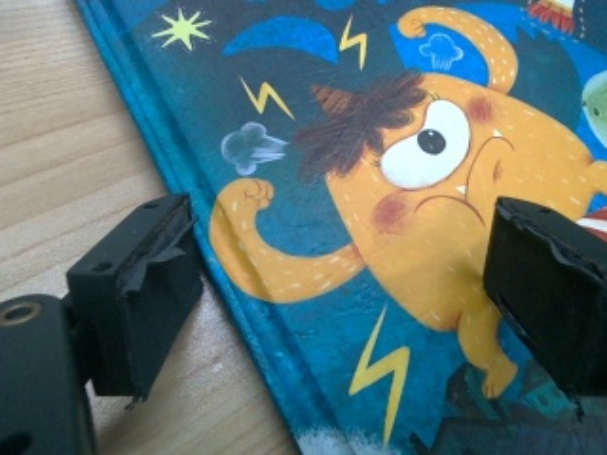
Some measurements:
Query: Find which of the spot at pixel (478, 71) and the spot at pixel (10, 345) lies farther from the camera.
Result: the spot at pixel (478, 71)
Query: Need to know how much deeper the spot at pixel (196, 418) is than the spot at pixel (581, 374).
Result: 2.1 centimetres
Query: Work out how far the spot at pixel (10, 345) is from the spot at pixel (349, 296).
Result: 6.1 centimetres
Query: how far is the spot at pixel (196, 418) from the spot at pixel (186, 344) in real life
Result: 1.6 centimetres
